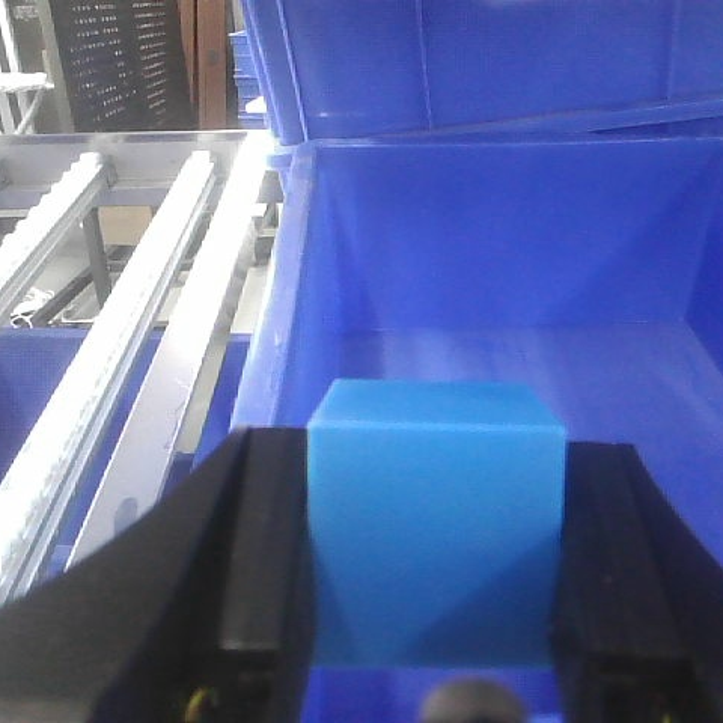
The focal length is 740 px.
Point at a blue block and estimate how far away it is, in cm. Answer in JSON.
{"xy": [439, 478], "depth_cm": 9.7}
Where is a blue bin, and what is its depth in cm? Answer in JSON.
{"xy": [699, 312], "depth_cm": 64.2}
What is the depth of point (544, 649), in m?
0.103
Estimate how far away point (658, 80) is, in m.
0.595
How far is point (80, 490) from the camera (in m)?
0.553
